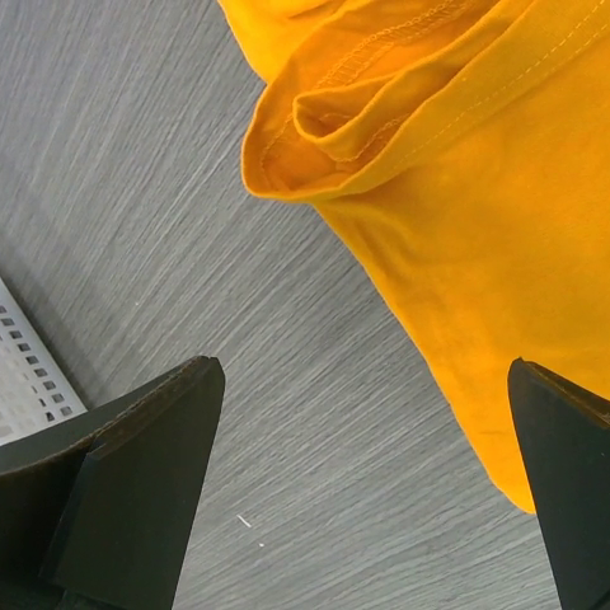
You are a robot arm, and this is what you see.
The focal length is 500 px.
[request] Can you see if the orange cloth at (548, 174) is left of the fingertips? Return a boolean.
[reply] false
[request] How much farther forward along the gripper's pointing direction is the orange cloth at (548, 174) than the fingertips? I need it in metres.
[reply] around 0.055 m
